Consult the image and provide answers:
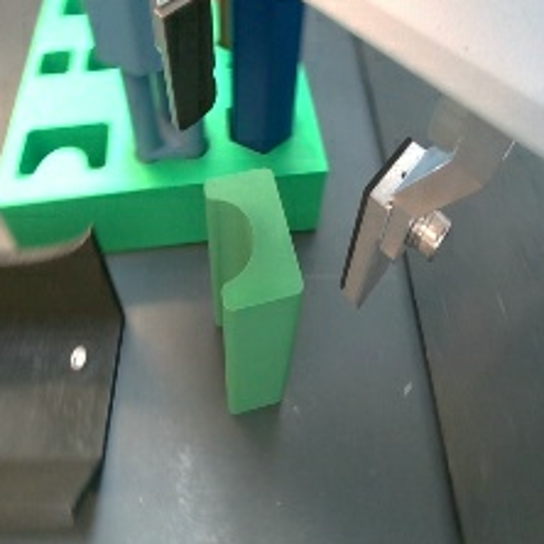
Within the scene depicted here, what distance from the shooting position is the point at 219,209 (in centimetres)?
19.0

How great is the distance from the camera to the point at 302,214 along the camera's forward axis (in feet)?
0.970

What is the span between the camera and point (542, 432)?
0.670 ft

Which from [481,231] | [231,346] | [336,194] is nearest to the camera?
[231,346]

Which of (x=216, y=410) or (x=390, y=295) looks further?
(x=390, y=295)

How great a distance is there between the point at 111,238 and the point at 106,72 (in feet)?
0.362

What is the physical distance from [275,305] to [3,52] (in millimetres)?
410

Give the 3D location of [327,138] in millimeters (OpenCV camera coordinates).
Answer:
(51, -94, 358)

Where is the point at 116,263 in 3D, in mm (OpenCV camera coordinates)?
(-119, -5, 285)

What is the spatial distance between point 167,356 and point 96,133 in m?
0.141

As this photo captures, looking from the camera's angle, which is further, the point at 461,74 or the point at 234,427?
the point at 234,427

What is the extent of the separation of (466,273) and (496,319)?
1.20 inches

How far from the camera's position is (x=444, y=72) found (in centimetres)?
6.8

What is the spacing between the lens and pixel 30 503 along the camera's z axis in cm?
18.1

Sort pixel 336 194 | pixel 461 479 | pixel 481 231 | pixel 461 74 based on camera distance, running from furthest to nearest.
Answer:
pixel 336 194, pixel 481 231, pixel 461 479, pixel 461 74

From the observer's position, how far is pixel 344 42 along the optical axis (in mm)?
428

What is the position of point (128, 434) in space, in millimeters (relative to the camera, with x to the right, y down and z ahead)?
(-88, 75, 232)

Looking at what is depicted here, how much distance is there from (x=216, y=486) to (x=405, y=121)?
0.879ft

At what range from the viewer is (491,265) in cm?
24.7

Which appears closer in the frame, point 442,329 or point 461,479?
point 461,479

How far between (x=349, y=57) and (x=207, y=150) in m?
0.224

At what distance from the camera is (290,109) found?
26.4cm

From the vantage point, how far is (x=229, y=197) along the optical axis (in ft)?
0.613
